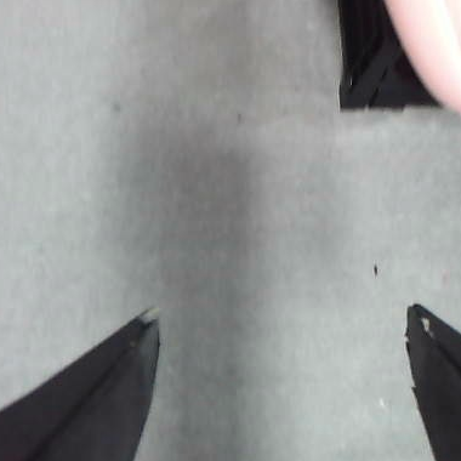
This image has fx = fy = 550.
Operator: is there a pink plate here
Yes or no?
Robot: Yes.
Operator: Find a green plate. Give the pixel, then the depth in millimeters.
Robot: I can't find the green plate in this picture.
